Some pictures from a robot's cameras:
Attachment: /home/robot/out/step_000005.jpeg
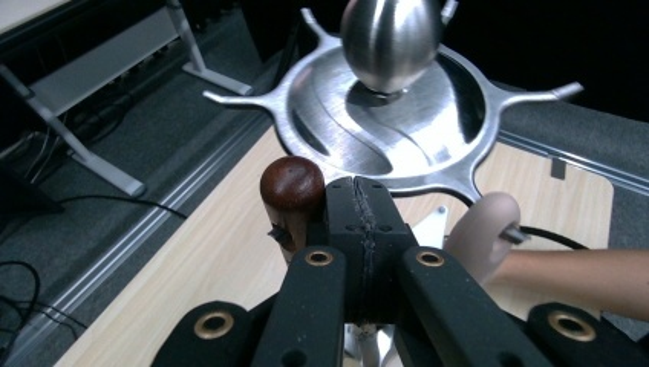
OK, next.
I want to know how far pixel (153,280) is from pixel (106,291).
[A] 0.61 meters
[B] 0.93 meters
[B]
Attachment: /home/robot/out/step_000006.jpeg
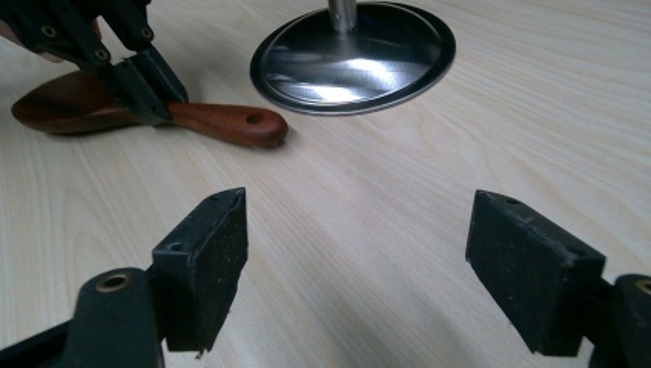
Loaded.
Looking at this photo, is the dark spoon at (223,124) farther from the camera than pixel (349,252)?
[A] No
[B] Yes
[B]
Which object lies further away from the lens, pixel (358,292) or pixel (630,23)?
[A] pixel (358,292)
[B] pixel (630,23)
[B]
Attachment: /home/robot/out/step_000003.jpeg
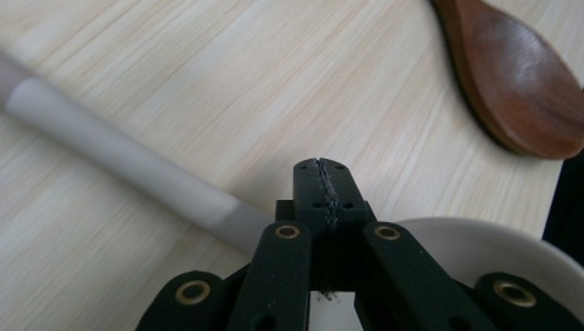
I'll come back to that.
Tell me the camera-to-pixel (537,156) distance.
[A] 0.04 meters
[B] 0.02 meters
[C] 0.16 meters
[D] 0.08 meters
[C]
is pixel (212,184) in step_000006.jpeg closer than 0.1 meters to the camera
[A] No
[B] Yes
[A]
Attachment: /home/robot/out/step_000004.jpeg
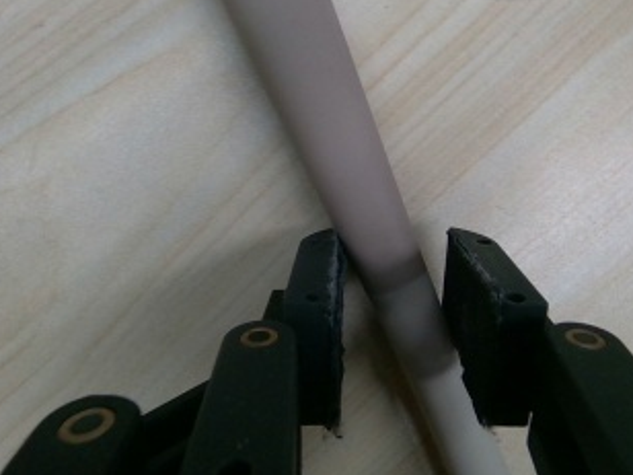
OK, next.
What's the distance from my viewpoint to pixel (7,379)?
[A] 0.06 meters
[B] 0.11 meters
[B]
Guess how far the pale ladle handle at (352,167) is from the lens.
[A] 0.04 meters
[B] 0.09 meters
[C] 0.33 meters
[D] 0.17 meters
[B]
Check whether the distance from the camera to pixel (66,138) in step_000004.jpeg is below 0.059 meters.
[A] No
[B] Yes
[A]
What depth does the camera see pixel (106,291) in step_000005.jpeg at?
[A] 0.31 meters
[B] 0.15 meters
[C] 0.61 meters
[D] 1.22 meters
[D]
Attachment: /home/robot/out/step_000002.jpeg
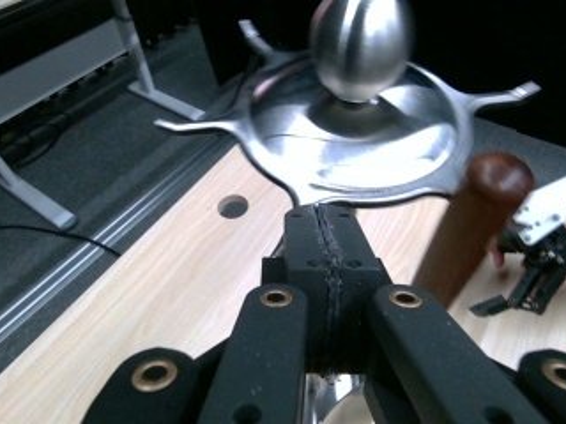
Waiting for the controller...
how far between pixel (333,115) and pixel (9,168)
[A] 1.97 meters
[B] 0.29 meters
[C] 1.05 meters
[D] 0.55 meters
[A]
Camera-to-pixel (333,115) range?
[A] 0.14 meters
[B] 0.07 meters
[A]
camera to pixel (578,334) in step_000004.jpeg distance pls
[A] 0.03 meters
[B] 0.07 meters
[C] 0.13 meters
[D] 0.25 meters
[B]
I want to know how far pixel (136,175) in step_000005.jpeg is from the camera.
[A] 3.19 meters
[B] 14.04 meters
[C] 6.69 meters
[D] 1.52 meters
[D]
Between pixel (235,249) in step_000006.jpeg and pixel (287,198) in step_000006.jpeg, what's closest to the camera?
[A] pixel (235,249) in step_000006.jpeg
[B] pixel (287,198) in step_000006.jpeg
[A]
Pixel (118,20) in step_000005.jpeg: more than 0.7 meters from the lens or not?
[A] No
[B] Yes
[B]
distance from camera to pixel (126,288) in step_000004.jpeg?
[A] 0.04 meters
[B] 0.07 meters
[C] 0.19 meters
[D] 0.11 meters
[D]
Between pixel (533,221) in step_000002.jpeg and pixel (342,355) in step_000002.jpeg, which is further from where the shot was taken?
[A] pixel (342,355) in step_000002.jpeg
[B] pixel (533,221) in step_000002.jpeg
[B]
